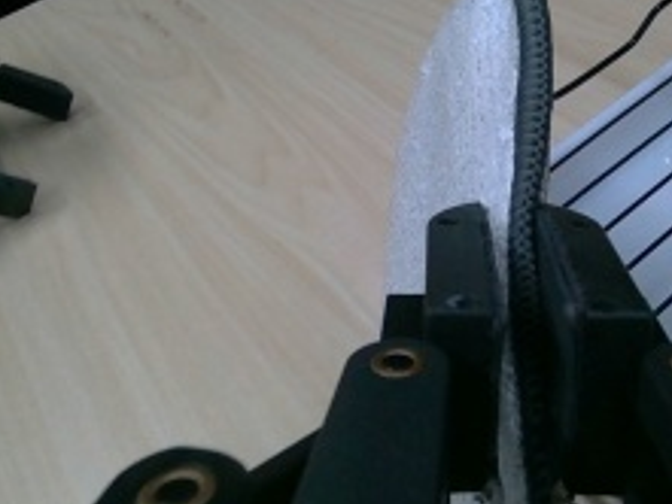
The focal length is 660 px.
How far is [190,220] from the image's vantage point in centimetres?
33.9

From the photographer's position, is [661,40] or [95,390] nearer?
[95,390]

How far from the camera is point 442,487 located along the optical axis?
54 millimetres

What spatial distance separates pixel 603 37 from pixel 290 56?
186 mm

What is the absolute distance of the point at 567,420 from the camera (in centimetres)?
7.4

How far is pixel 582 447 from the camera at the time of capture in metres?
0.07

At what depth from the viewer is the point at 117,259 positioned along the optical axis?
336mm

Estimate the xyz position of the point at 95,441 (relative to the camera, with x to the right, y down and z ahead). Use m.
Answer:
(-0.089, 0.072, 0.273)

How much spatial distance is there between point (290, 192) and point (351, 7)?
16.4 centimetres

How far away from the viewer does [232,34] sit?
44.3 cm

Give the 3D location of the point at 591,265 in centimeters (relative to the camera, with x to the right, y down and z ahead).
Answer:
(3.2, 0.2, 7.9)

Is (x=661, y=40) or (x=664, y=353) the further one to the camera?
(x=661, y=40)

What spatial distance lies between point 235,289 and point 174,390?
0.158 feet

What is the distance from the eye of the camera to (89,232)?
35.6cm

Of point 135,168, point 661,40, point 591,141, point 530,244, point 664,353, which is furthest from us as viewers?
point 135,168

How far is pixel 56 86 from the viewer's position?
41.7cm

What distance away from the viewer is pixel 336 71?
38.3 cm

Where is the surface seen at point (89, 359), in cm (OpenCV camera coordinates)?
(-10.1, 4.5, 30.1)

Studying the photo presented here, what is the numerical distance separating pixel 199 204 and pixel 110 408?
10.7 cm

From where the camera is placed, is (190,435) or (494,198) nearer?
(494,198)

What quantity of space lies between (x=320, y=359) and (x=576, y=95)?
17.8 cm

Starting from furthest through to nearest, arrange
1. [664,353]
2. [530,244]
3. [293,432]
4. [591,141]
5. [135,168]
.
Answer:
[135,168] > [591,141] > [293,432] > [530,244] > [664,353]

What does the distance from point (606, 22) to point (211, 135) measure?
22.7 cm
